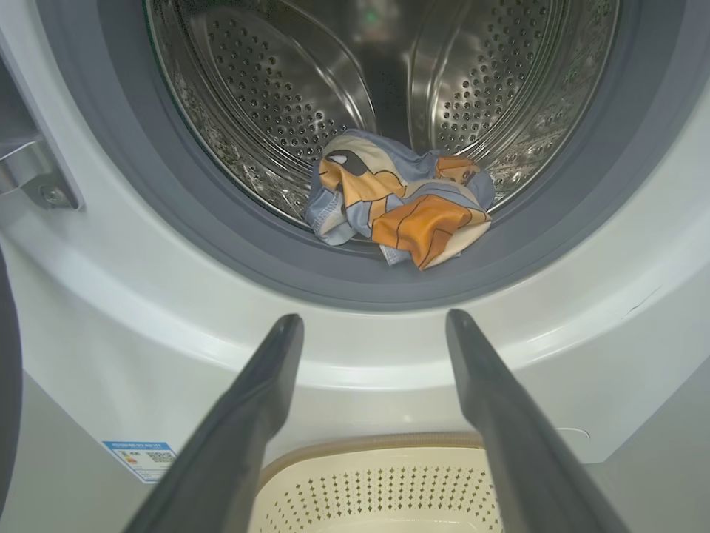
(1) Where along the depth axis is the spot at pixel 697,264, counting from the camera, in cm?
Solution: 20.7
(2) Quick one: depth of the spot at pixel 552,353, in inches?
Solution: 10.5
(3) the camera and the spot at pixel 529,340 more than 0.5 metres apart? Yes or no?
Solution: no
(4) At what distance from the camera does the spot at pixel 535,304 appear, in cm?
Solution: 25.3
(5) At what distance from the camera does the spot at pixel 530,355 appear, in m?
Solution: 0.274
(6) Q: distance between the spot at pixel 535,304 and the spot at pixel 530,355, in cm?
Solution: 4.8
